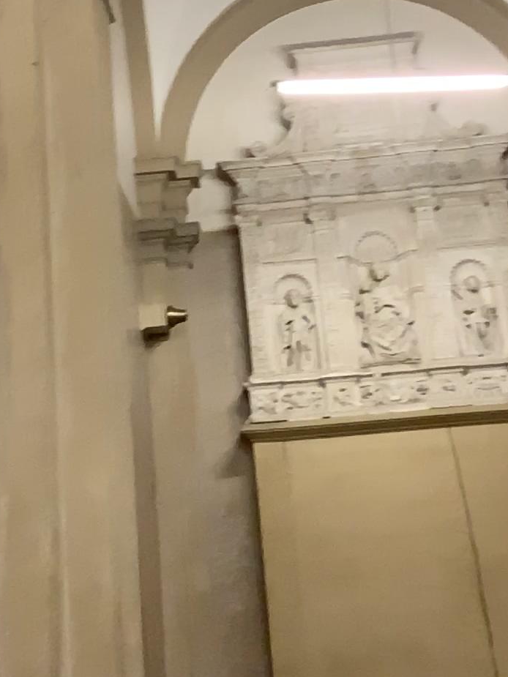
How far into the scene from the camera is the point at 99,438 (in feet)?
13.2

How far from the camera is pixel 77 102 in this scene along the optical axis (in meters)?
4.28

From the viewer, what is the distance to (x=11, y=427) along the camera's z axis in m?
3.87

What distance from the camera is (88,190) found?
424 cm

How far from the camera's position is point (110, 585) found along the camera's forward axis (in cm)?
401
